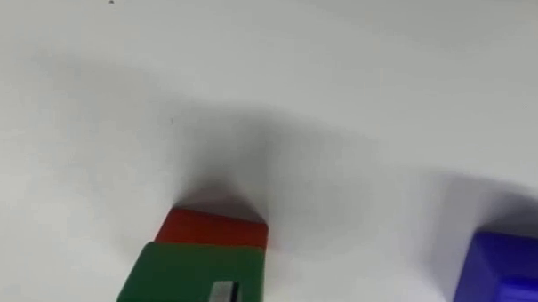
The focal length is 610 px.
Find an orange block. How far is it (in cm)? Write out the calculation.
Location: (189, 227)
Endpoints: (162, 225), (267, 232)
Span in the image = sqrt((267 - 162)**2 + (232 - 225)**2) = 105 px
Real span ~ 5.1 cm
Depth = focal length * real span / span in the image = 610 * 5.1 / 105 = 29.6 cm
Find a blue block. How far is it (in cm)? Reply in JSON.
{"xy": [525, 274], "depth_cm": 26.7}
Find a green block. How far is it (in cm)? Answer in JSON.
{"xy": [177, 269], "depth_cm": 23.2}
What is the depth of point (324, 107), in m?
0.28
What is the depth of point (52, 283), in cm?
32.4
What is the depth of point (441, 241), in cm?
31.0
